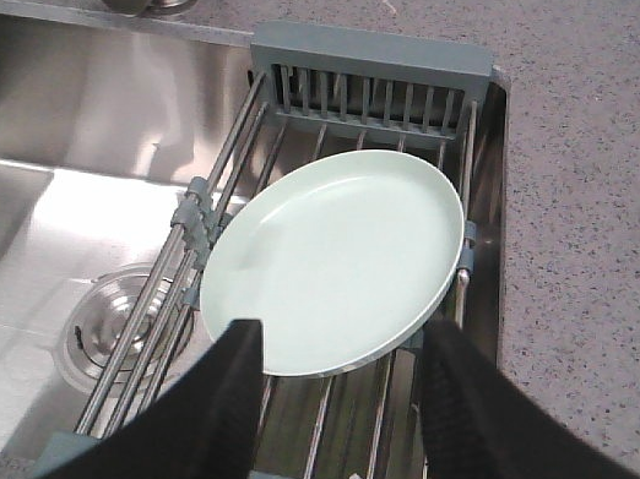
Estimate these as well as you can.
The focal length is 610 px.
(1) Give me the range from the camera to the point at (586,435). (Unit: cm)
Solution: 26.2 centimeters
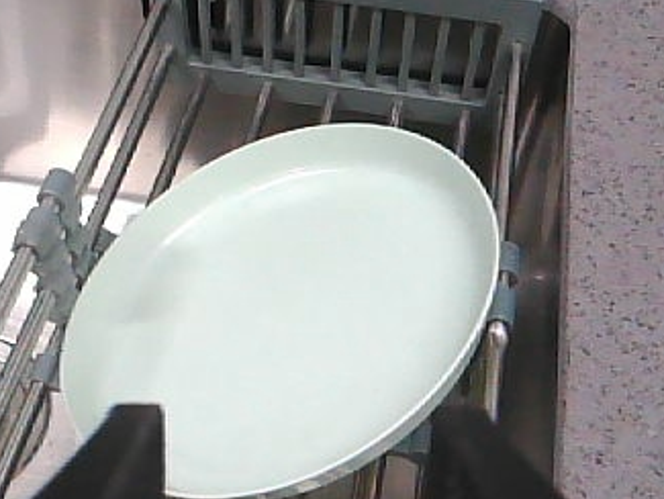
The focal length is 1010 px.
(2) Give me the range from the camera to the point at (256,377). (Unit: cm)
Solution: 36.4 centimeters
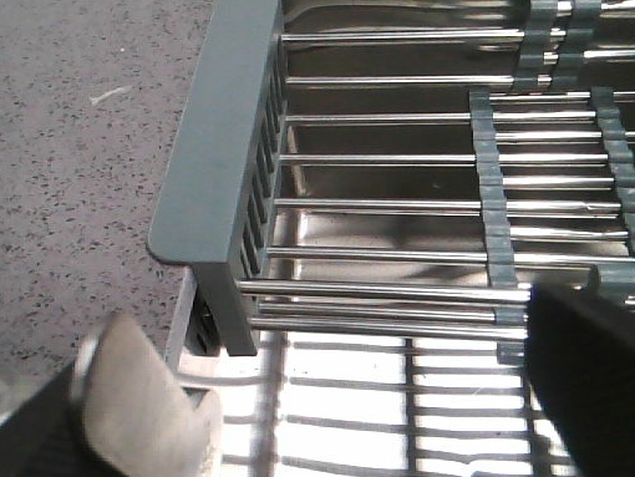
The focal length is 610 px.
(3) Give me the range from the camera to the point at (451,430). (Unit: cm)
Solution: 41.3 centimeters
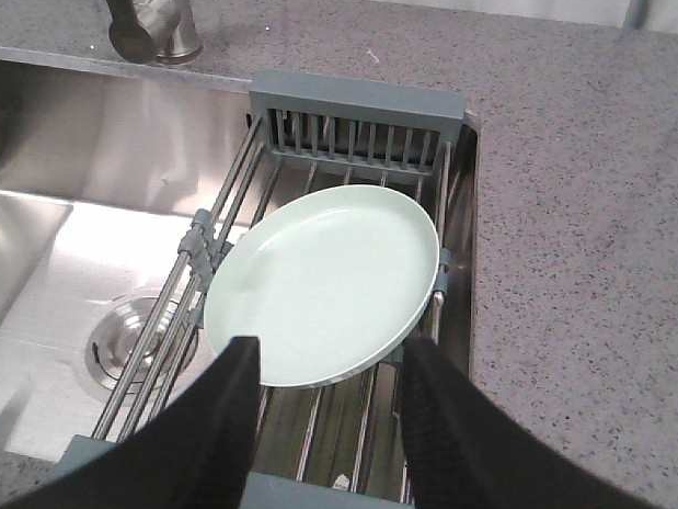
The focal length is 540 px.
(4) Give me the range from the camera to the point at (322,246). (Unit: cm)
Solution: 40.7 centimeters
